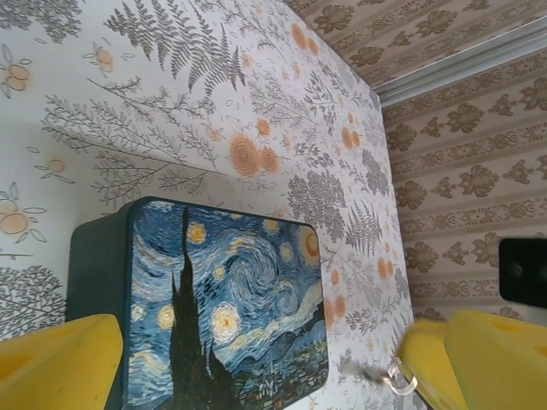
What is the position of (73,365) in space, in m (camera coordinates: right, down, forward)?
(-0.046, 0.036, 0.074)

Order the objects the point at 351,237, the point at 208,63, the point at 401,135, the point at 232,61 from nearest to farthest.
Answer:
the point at 208,63, the point at 232,61, the point at 351,237, the point at 401,135

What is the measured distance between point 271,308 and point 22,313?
0.141m

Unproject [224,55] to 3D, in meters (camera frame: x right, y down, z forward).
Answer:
(-0.056, -0.161, 0.355)

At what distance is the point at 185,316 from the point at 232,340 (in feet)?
0.119

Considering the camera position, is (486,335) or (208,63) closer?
(486,335)

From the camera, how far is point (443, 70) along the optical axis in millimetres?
727

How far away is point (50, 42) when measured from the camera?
21.5 centimetres

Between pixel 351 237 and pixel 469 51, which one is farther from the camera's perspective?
pixel 469 51

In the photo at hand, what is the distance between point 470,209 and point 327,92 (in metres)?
0.390

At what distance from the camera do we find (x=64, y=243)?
0.199 metres

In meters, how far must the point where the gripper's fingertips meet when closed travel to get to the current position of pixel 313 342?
0.178

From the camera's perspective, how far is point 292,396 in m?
0.223

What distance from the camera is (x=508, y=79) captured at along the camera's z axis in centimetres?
66.8

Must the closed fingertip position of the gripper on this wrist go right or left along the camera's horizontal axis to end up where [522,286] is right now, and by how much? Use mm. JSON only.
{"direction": "right", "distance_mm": 149}

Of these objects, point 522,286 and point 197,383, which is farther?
point 522,286

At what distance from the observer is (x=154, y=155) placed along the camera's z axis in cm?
26.2

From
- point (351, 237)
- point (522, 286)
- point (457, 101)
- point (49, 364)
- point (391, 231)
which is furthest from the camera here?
point (457, 101)

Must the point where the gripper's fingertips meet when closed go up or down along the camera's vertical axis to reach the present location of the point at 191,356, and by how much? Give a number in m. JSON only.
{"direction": "down", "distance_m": 0.043}

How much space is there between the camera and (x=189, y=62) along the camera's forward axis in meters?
0.312

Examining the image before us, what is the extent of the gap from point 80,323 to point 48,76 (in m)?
0.194

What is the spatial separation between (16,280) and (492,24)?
0.808 meters

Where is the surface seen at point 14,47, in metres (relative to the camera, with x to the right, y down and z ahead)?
(-0.157, -0.095, 0.198)

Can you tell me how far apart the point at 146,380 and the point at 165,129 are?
0.634 ft

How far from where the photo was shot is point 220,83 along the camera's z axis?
13.48 inches

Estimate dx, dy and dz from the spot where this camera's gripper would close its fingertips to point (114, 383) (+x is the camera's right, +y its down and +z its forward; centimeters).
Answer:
(-7.1, 4.2, 4.8)

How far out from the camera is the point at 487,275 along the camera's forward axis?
64.3 cm
